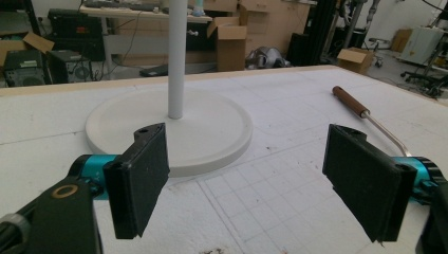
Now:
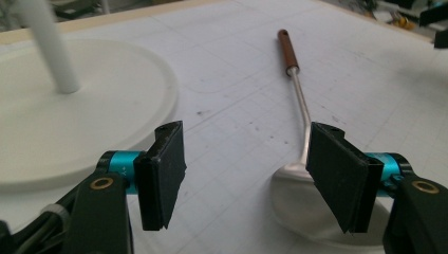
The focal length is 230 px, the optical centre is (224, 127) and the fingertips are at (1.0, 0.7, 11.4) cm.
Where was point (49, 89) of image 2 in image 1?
[162, 114]
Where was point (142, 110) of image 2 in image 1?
[225, 138]
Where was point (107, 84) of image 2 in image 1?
[200, 117]
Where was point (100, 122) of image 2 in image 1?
[196, 140]
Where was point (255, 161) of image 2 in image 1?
[314, 189]
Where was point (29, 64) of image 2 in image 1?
[150, 97]
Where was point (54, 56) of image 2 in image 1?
[177, 91]
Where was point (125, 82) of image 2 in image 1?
[213, 117]
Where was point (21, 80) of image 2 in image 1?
[145, 107]
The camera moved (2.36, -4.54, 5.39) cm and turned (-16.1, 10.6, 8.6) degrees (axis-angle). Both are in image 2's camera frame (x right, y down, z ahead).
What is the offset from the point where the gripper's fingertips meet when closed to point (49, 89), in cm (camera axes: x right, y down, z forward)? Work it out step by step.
In image 1: (162, 114)
Lens distortion: small
With the camera's turn undone = (162, 114) rotated by (16.1, -10.6, -8.6) degrees = (102, 57)
Parallax in x = 102 − 49 = 53 px
Pixels from centre = 102 − 224 = -122 px
Depth = (focal length × move right − pixels from centre × move ahead) / parallax = (230 × 2.36 − (-122) × 5.39) / 53 = (542.8 − (-657.58)) / 53 = 1200.38 / 53 = 22.6 cm
Right of the camera ≈ -17.4 cm
Down from the camera ≈ -3.7 cm
From the fingertips = (right, down, depth) − fingertips = (-17.4, -3.7, 22.6) − (1.0, 0.7, 11.4) = (-18.4, -4.4, 11.2) cm
Would closing now pinch that exact spot? no
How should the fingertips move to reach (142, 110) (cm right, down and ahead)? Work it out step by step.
In image 1: (225, 138)
Lens distortion: small
With the camera's turn undone = (225, 138) rotated by (16.1, -10.6, -8.6) degrees = (178, 75)
Parallax in x = 178 − 142 = 36 px
Pixels from centre = 178 − 224 = -46 px
Depth = (focal length × move right − pixels from centre × move ahead) / parallax = (230 × 2.36 − (-46) × 5.39) / 36 = (542.8 − (-247.94)) / 36 = 790.74 / 36 = 22.0 cm
Right of the camera = (x − centre x) × depth / focal length = (142 − 224) × 22.0 / 230 = -7.8 cm
Down from the camera = (y − centre y) × depth / focal length = (110 − 127) × 22.0 / 230 = -1.6 cm
From the fingertips = (right, down, depth) − fingertips = (-7.8, -1.6, 22.0) − (1.0, 0.7, 11.4) = (-8.8, -2.3, 10.6) cm
Would closing now pinch that exact spot? no
